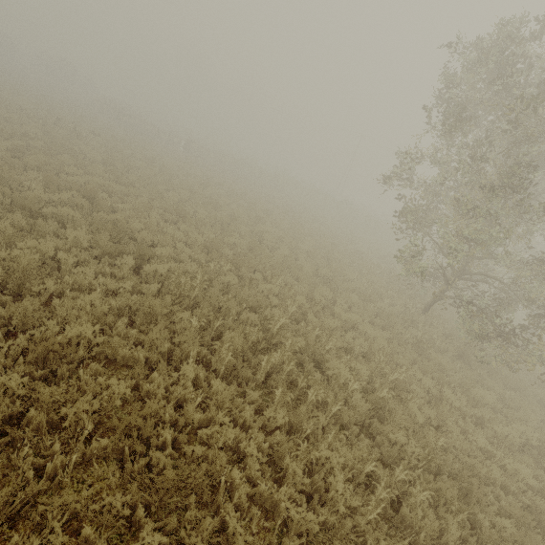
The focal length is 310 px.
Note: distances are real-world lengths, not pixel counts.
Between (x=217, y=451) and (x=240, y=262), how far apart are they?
6.86m

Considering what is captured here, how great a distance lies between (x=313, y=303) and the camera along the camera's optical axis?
10.0m

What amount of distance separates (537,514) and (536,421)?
361 cm

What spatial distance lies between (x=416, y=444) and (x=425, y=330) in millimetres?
6740

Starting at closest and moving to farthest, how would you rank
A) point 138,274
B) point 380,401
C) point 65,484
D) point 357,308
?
1. point 65,484
2. point 380,401
3. point 138,274
4. point 357,308

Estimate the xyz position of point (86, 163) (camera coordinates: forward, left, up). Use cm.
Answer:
(1520, 910, 535)

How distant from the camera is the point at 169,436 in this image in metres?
4.53

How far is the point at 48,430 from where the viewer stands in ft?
14.3

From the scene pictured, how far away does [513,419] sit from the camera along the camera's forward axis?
349 inches

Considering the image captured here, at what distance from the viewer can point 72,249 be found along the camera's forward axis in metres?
7.97

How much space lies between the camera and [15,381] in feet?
14.6

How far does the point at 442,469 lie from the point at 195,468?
511cm

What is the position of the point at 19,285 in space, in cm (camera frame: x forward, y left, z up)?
(639, 513, -26)

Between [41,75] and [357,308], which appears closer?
[357,308]

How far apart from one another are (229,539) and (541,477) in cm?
795

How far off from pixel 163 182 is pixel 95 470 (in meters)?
15.9

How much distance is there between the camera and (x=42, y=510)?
3291mm

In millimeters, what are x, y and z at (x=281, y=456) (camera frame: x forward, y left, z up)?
(5174, -163, -3066)

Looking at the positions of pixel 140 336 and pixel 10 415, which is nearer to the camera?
pixel 10 415

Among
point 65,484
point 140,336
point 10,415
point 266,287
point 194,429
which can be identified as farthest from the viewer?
point 266,287

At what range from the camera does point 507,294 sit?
13.2 m

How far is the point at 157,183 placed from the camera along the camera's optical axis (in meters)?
16.8

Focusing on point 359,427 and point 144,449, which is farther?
point 359,427
